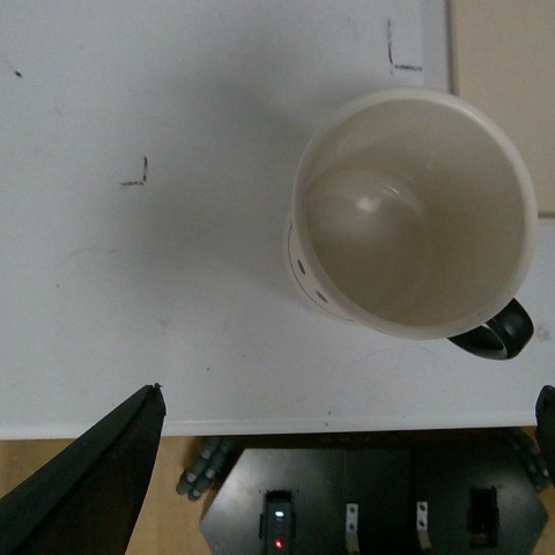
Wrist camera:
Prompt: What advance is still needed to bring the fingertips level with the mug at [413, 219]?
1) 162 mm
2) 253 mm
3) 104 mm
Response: 1) 162 mm

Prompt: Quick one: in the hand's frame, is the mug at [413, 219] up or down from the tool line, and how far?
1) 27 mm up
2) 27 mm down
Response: 2) 27 mm down

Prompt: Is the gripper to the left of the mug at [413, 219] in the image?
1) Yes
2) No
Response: 1) Yes

